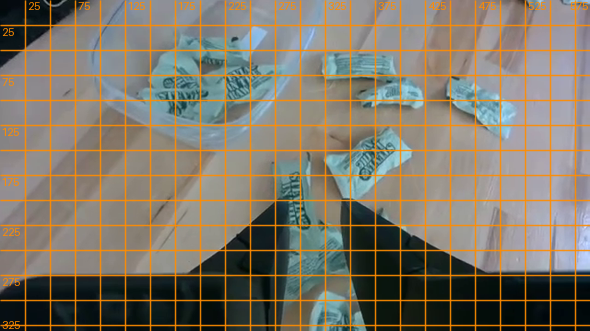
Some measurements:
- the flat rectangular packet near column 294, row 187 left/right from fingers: 0.9 centimetres to the left
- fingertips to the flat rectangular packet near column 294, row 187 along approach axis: 5.9 centimetres
